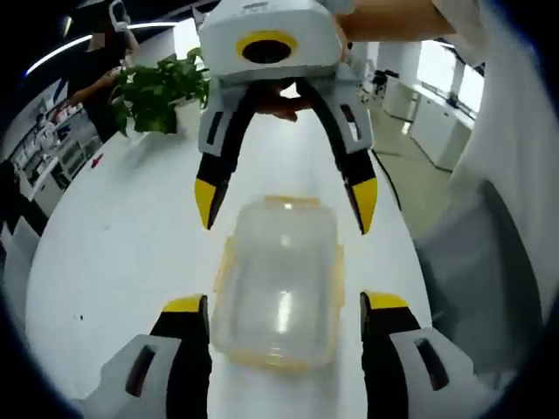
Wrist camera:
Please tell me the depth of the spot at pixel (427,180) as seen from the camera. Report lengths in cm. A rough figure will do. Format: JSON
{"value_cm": 169}

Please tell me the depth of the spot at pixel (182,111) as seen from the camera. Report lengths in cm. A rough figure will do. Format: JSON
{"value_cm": 39}

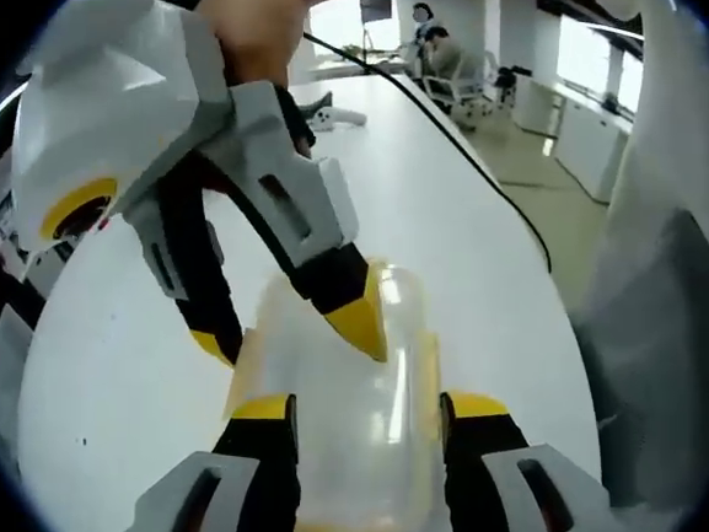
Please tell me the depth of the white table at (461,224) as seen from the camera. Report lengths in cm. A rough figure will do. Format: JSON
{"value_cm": 31}

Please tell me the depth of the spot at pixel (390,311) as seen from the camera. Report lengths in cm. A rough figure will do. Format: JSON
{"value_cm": 23}

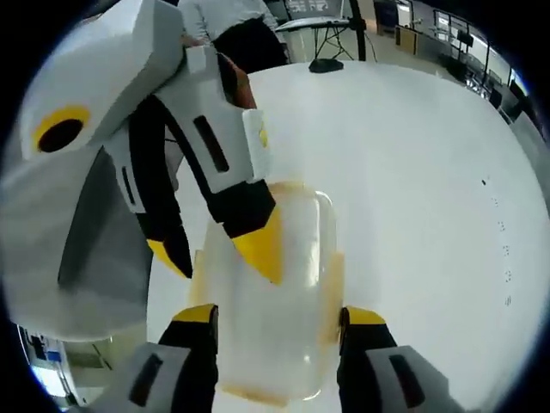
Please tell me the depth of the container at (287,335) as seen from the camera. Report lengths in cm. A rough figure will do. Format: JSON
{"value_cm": 16}

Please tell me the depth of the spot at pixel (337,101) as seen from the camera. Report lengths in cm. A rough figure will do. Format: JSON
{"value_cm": 29}

